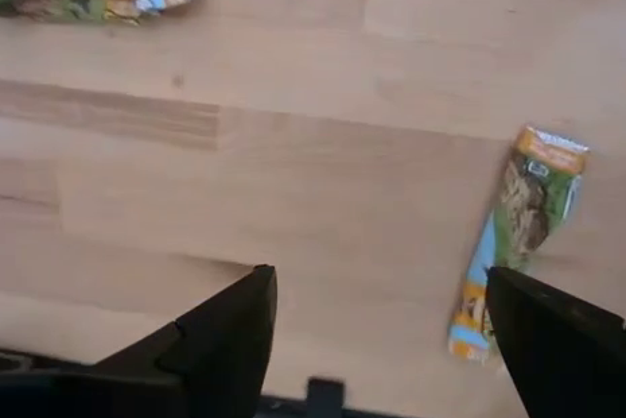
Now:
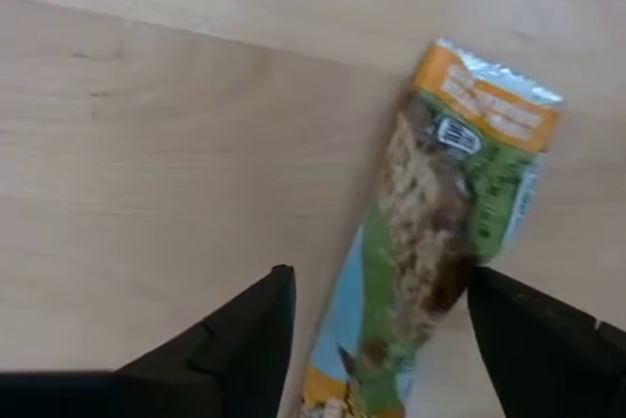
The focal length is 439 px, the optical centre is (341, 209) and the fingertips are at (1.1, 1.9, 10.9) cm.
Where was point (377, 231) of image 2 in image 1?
[501, 212]
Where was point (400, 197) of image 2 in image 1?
[511, 196]
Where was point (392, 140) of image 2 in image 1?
[506, 171]
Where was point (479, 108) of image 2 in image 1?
[548, 155]
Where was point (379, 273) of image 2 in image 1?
[502, 231]
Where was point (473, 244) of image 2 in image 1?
[547, 216]
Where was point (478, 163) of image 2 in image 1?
[547, 180]
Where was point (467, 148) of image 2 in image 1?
[542, 174]
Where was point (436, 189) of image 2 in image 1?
[528, 192]
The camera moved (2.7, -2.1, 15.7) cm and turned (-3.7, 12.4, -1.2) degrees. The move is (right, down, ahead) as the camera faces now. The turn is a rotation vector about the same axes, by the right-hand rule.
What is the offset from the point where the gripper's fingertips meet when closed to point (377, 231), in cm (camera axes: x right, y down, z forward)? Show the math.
Same point in image 1: (501, 212)
Lens distortion: small
Corrected for the turn = (501, 212) rotated by (3.7, -12.4, 1.2) degrees = (400, 186)
Parallax in y = 186 - 231 = -45 px
Pixels from centre = 186 - 209 = -23 px
Depth = (focal length * move down - pixels from centre * move ahead) / parallax = (439 * (-2.1) - (-23) * 15.7) / (-45) = (-921.9 - (-361.1)) / (-45) = -560.8 / (-45) = 12.5 cm
Right of the camera = (x - centre x) * depth / focal length = (377 - 341) * 12.5 / 439 = 1.0 cm
Down from the camera = (y - centre y) * depth / focal length = (231 - 209) * 12.5 / 439 = 0.6 cm
Offset = (right, down, depth) - fingertips = (1.0, 0.6, 12.5) - (1.1, 1.9, 10.9) = (-0.1, -1.3, 1.6) cm
If I closed now, would that point be between the fingertips? no
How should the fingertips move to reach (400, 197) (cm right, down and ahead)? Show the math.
Same point in image 1: (511, 196)
Lens distortion: small
Corrected for the turn = (511, 196) rotated by (3.7, -12.4, 1.2) degrees = (410, 171)
Parallax in y = 171 - 197 = -26 px
Pixels from centre = 171 - 209 = -38 px
Depth = (focal length * move down - pixels from centre * move ahead) / parallax = (439 * (-2.1) - (-38) * 15.7) / (-26) = (-921.9 - (-596.6)) / (-26) = -325.3 / (-26) = 12.5 cm
Right of the camera = (x - centre x) * depth / focal length = (400 - 341) * 12.5 / 439 = 1.7 cm
Down from the camera = (y - centre y) * depth / focal length = (197 - 209) * 12.5 / 439 = -0.3 cm
Offset = (right, down, depth) - fingertips = (1.7, -0.3, 12.5) - (1.1, 1.9, 10.9) = (0.6, -2.2, 1.6) cm
If I closed now, would that point be between the fingertips? no
